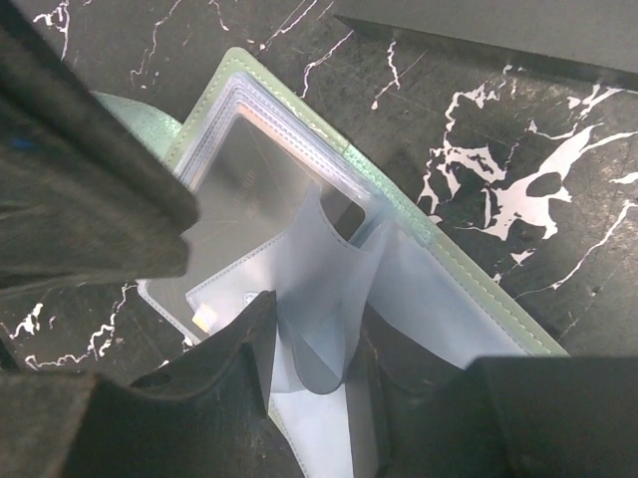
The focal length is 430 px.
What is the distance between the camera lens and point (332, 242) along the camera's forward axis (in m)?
0.131

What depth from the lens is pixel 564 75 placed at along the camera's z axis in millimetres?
117

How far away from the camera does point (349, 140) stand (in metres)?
0.149

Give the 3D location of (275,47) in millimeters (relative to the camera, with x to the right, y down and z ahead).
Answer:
(-15, -68, 154)

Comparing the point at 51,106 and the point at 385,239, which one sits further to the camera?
the point at 385,239

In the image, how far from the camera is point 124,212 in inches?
3.72

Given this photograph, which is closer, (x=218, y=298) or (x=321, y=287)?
(x=321, y=287)

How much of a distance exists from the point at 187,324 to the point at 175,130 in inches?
3.11

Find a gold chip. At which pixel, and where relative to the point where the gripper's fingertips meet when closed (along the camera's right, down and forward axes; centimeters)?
[203, 320], offset (-3.5, 1.2, 1.8)

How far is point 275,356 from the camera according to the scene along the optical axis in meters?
0.144

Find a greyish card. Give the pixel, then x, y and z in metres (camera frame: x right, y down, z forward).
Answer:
[239, 189], at (-0.027, -0.017, 0.149)

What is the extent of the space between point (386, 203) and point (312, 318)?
43 millimetres

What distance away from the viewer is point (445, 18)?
0.351 ft

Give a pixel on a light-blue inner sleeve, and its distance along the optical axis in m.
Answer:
[318,299], 0.132 m

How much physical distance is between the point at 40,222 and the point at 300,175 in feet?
0.246

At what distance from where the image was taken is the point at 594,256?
126mm

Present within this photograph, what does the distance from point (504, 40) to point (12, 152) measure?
0.107m

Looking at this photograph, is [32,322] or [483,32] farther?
[32,322]

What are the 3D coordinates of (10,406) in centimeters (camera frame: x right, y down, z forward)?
(-2.3, 1.2, 3.1)

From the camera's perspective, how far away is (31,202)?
0.085 metres
